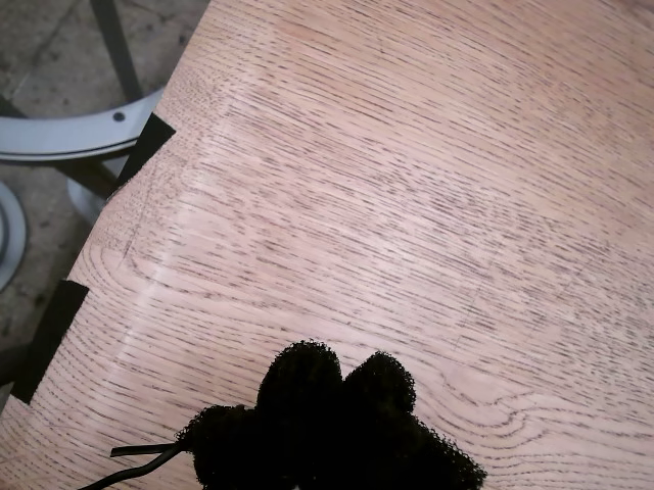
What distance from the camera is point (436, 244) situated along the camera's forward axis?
0.470ft

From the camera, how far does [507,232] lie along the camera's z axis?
0.153 meters

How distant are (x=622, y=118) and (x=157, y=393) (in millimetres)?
247

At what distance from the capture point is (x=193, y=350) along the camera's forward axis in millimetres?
113

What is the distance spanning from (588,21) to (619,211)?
0.108m

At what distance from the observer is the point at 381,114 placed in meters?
0.150

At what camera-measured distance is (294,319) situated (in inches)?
4.84

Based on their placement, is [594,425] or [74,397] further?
[594,425]

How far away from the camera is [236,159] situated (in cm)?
13.0

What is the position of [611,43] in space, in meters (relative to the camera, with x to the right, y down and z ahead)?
(0.157, -0.110, 0.192)

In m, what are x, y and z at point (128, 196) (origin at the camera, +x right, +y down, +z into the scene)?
(-0.066, -0.015, 0.119)

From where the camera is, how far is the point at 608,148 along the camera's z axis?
17.7cm

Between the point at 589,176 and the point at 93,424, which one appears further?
the point at 589,176

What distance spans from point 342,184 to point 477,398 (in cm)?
9.6

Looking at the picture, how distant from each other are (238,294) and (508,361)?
0.108 metres

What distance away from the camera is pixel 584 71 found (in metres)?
0.183

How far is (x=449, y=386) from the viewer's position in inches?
5.19

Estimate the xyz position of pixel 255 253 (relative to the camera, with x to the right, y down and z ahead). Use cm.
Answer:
(-2.5, 0.4, 12.5)

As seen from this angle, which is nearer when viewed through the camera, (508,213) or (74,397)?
(74,397)

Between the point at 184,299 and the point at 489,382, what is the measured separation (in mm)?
116
